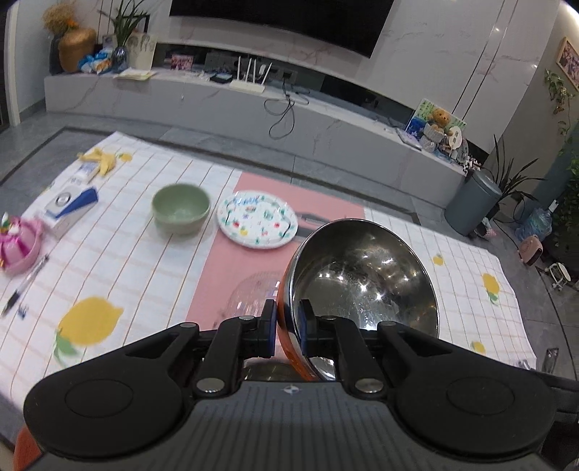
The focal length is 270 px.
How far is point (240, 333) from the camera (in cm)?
9.3
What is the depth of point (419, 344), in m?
0.08
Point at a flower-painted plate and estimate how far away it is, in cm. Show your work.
Location: (256, 220)
Edge pixels: (217, 214), (297, 225)
Apparent span = √((297 - 217)² + (225 - 214)²) = 81 px
Real span ≈ 14.6 cm
Distance = focal length · real span / apparent span = 270 · 14.6 / 81 = 48.7 cm
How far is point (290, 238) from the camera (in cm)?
46.6
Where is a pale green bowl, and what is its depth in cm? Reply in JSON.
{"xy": [181, 207], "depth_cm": 43.4}
